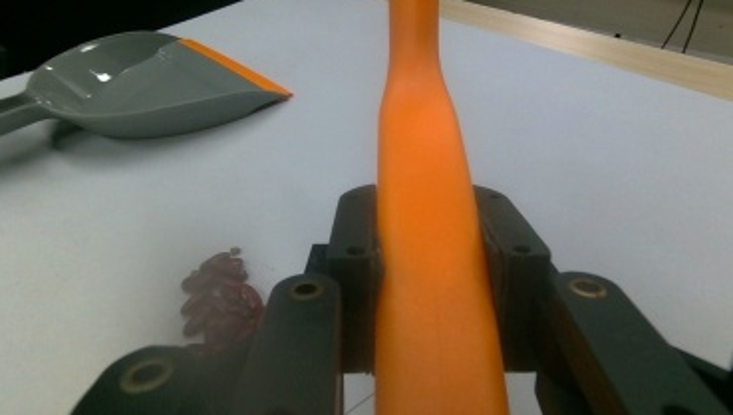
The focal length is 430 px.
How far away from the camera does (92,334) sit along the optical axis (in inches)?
7.80

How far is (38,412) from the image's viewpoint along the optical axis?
17.5 cm

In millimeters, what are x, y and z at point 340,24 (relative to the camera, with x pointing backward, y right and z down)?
(-435, -26, -187)

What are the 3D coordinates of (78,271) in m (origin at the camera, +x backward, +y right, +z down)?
(-0.227, -0.148, 0.033)

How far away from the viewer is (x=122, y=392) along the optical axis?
2.17 inches

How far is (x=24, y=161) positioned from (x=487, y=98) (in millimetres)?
329

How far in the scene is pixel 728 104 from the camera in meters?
0.277

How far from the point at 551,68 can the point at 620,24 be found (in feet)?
3.797

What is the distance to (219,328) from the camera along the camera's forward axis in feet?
0.631

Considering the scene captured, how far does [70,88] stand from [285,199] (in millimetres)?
221

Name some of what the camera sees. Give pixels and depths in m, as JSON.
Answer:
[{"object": "handle", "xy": [434, 257], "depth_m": 0.081}]

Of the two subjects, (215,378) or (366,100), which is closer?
(215,378)

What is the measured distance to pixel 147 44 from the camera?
40.7 cm

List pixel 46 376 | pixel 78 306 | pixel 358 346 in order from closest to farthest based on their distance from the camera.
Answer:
1. pixel 358 346
2. pixel 46 376
3. pixel 78 306

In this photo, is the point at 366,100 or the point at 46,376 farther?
the point at 366,100

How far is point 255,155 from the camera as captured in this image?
0.936ft

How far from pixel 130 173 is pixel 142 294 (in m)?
0.108

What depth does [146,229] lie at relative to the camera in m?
0.244
